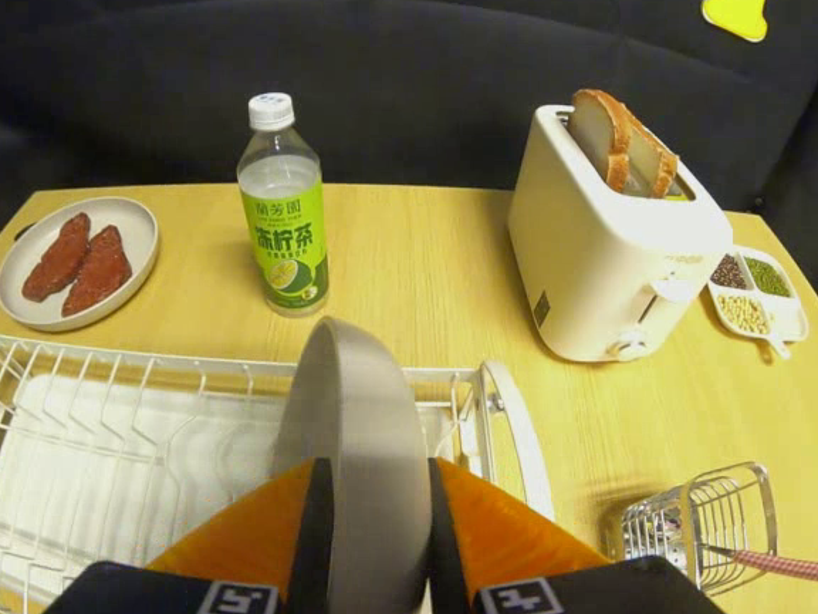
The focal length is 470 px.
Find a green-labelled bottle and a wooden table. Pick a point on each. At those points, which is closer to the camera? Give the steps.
Green-labelled bottle: pixel (281, 208), depth ≈ 30.5 cm
Wooden table: pixel (442, 263), depth ≈ 44.4 cm
Depths: 30.5 < 44.4
Answer: green-labelled bottle
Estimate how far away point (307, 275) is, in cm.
36.2
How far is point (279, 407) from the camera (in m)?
0.32
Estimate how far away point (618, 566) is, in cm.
6.6
